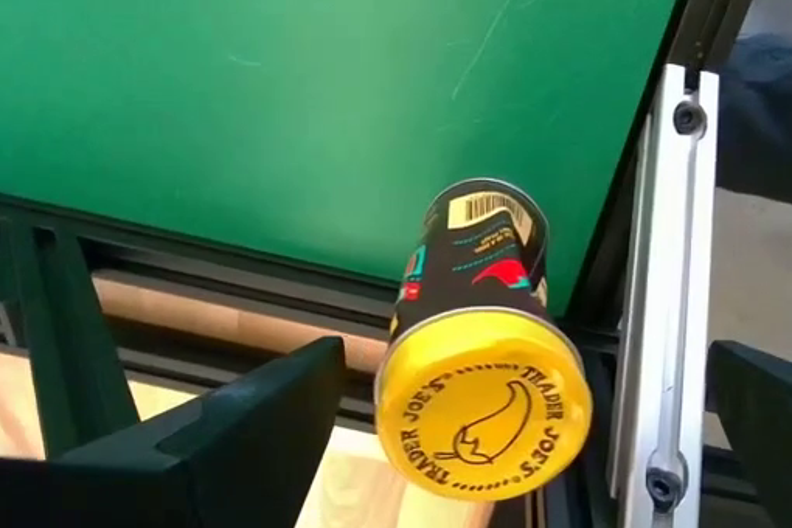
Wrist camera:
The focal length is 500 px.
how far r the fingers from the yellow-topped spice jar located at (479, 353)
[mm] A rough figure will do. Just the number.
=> 13
